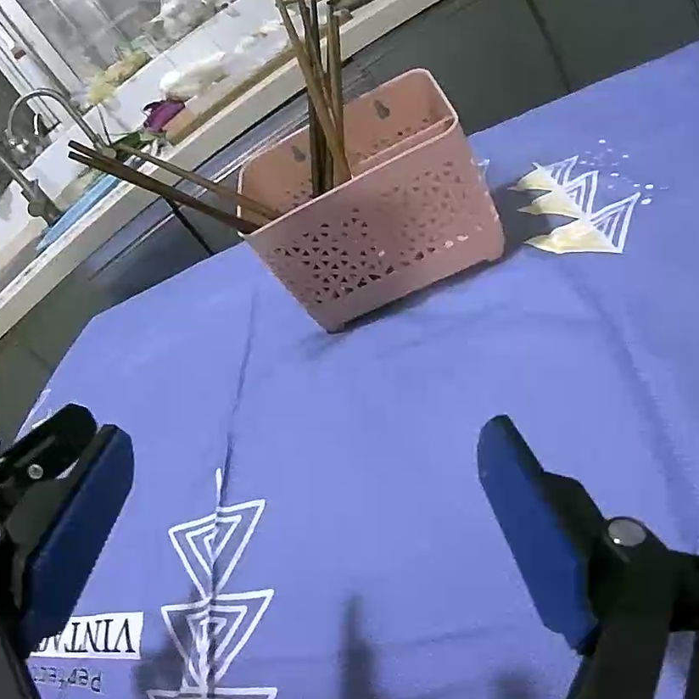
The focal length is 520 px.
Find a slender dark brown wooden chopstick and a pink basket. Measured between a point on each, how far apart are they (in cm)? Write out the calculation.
Slender dark brown wooden chopstick: pixel (85, 157), depth ≈ 31.9 cm
Pink basket: pixel (415, 215), depth ≈ 33.1 cm
Gap across the image ≈ 22.2 cm
Depth gap = 33.1 - 31.9 = 1.2 cm
Straight-line distance = sqrt(gap across the image^2 + depth gap^2) = sqrt(22.2^2 + 1.2^2) = 22.2 cm
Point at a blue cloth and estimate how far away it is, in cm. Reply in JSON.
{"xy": [339, 647], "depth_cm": 21.7}
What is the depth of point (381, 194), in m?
0.32
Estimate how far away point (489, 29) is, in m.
0.81
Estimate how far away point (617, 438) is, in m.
0.21
